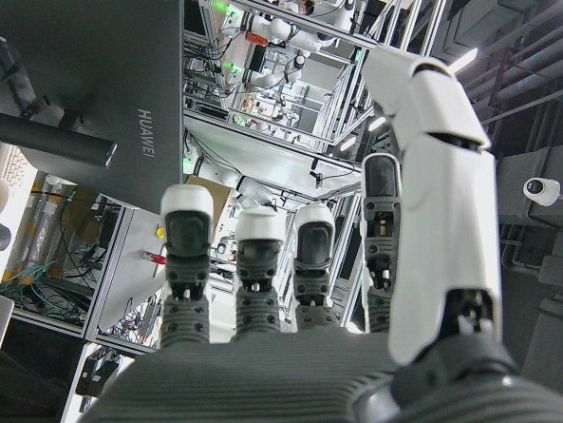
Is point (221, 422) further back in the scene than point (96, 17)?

No

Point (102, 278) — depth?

2077 millimetres

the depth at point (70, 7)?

508 millimetres

